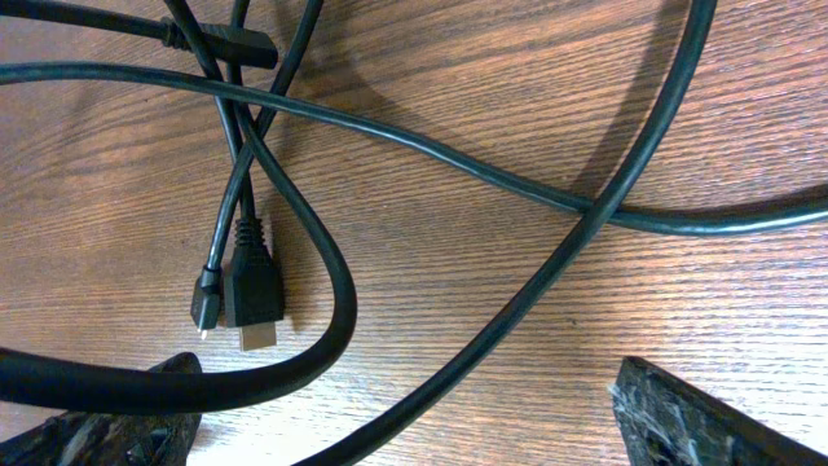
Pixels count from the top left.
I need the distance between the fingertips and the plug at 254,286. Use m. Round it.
0.09 m

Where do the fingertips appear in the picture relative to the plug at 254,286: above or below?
below

